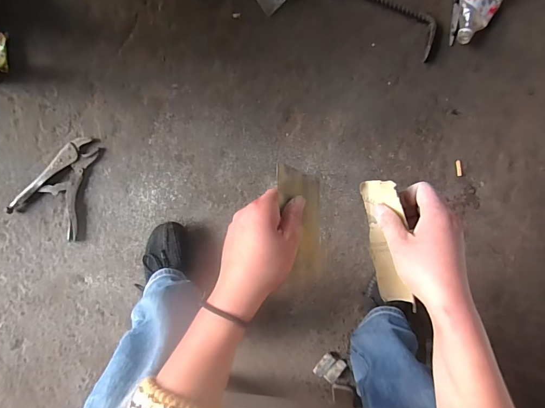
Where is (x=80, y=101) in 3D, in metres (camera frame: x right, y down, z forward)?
(-0.391, -0.211, 0.768)

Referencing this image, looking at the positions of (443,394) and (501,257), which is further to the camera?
(501,257)

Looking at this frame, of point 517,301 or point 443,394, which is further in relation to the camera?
point 517,301

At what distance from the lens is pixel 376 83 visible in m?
0.790

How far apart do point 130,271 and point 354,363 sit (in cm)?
51.2

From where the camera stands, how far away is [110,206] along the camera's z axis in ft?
2.567

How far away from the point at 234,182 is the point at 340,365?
476mm

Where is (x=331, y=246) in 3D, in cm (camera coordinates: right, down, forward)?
(13.6, 9.5, 81.4)

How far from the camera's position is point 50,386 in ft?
2.626

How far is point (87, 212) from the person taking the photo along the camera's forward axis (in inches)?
30.64

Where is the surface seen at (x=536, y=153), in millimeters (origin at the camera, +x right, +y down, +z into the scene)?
(606, -115, 792)

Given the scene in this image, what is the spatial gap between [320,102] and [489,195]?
447 mm

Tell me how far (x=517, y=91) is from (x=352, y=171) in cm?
41.7

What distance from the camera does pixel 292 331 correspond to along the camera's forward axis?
0.828 m

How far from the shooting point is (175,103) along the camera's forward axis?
30.45 inches

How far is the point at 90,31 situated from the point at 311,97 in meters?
0.469

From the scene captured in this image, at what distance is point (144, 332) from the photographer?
1.923 ft

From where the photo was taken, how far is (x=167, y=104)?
773mm

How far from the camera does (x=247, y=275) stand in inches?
12.31

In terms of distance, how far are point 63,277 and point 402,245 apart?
0.733 meters

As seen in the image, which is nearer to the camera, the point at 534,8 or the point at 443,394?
the point at 443,394
